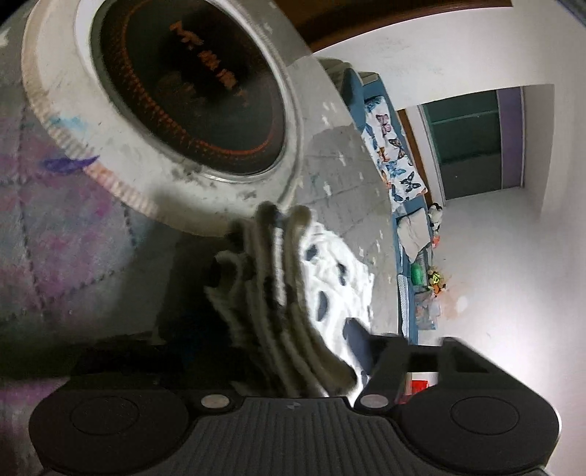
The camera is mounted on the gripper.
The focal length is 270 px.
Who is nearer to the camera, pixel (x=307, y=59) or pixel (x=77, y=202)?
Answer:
pixel (x=77, y=202)
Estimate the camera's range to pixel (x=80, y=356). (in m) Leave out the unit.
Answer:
0.08
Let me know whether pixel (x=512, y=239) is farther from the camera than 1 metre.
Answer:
yes
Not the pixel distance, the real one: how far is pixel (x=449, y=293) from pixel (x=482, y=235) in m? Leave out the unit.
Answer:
0.93
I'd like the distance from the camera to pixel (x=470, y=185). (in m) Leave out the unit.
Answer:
3.18
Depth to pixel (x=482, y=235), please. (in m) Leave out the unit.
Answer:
2.96
